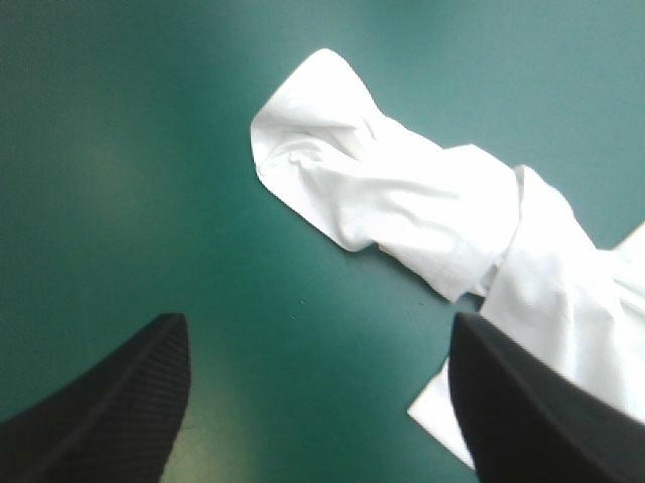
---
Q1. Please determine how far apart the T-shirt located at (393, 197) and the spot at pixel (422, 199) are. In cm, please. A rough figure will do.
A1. 2 cm

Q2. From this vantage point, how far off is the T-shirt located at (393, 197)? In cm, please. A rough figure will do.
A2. 38 cm

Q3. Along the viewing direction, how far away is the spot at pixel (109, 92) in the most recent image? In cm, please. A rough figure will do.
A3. 44 cm

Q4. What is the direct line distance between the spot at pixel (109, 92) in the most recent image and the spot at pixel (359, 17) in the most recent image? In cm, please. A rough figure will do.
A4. 23 cm

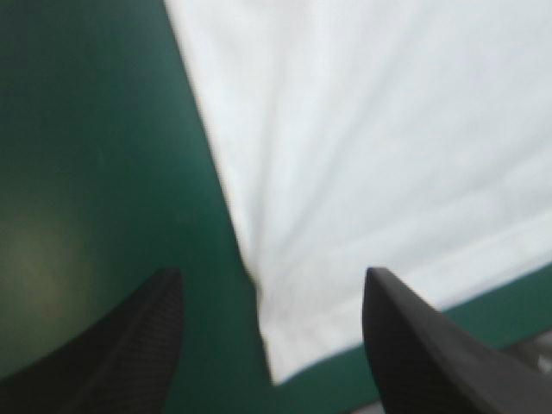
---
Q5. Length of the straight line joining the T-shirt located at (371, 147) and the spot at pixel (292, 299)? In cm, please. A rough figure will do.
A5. 9 cm

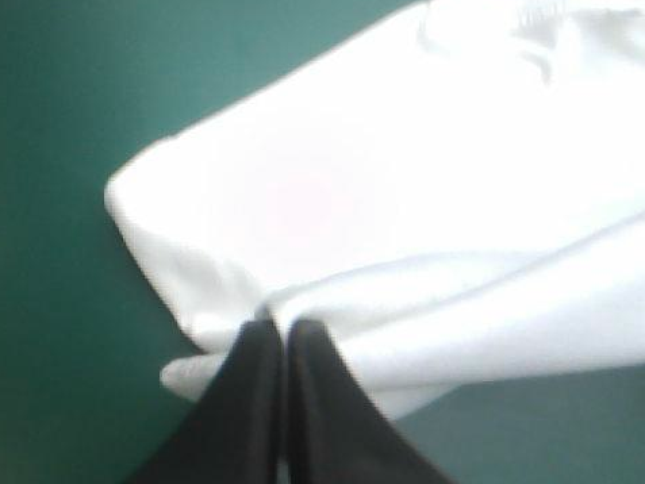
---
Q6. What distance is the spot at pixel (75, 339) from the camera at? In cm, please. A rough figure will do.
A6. 30 cm

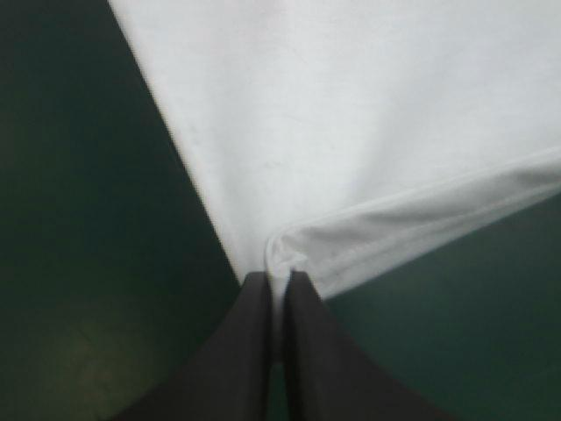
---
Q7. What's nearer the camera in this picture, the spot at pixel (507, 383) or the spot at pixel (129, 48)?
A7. the spot at pixel (507, 383)

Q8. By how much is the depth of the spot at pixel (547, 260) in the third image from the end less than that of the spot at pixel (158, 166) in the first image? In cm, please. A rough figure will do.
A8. 17 cm

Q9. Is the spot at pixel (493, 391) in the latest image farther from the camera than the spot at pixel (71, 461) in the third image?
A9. no

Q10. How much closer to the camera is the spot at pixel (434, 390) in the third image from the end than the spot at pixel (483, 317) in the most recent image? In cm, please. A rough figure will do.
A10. 14 cm

